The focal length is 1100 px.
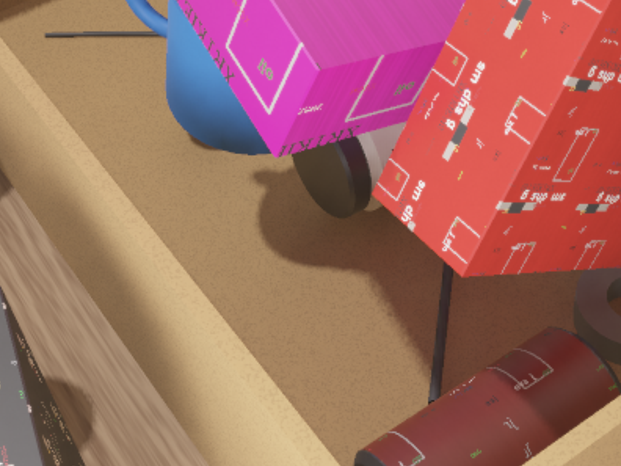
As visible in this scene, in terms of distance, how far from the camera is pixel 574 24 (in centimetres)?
37.7

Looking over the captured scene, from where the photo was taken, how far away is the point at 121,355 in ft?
2.028

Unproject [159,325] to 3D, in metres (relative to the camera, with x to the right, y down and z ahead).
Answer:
(-0.066, 0.041, 0.493)

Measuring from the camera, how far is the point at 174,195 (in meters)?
0.692

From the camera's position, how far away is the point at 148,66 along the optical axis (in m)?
0.777

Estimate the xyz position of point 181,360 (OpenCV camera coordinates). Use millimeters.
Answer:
(-56, 55, 487)

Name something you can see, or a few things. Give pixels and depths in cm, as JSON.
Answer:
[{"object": "can", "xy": [482, 430], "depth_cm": 48.7}]

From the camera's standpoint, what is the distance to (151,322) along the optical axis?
0.507m

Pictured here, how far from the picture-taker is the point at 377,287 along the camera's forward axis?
63.0cm

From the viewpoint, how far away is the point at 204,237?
0.667m

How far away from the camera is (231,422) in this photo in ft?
1.495
